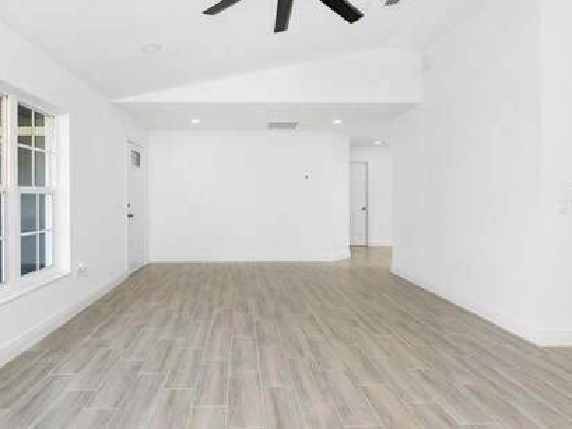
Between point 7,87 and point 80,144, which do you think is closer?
point 7,87

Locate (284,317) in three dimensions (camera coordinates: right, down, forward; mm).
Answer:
(-39, 1053, 3764)

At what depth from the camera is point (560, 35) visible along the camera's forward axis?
3.09 metres

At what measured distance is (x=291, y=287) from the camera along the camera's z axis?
512 centimetres

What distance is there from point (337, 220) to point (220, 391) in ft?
17.7

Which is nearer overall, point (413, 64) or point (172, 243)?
point (413, 64)

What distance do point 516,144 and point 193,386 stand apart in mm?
3319

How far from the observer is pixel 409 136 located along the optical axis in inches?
211

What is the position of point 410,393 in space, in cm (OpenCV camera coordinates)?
(75, 110, 237)

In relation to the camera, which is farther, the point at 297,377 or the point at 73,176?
the point at 73,176

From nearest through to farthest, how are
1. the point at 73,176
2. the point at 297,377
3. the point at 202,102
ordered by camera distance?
the point at 297,377
the point at 73,176
the point at 202,102

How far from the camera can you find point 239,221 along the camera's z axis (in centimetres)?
705

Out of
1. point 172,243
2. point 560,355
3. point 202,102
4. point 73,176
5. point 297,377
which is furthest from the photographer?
point 172,243

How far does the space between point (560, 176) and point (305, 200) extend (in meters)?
4.44

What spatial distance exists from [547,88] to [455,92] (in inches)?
46.9

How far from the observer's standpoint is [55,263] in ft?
11.5

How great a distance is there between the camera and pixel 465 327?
3.56 metres

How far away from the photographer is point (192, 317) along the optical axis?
3670mm

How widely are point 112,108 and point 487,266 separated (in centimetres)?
481

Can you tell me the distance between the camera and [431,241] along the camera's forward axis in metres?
4.85

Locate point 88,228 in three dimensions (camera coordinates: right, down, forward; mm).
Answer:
(-2286, 157, 3972)

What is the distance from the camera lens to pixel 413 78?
4941mm

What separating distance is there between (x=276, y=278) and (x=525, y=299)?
3.21 meters
